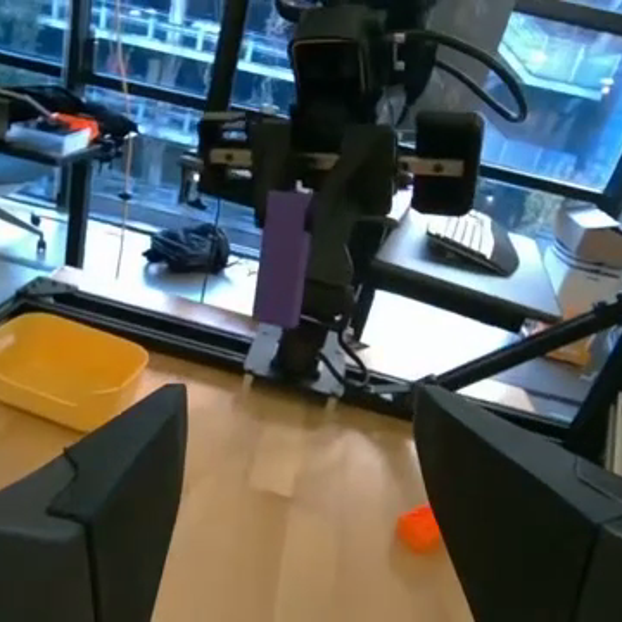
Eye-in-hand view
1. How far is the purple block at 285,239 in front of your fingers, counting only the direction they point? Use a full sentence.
To be level with the purple block at 285,239, the gripper must still advance 11.6 in.
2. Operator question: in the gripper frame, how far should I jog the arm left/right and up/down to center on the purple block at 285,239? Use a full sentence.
To center the purple block at 285,239 on the tool axis, the gripper moves 0.5 in right and 1.1 in down.
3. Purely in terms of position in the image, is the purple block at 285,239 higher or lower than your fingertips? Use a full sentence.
In the image, the purple block at 285,239 appears higher than the fingertips.
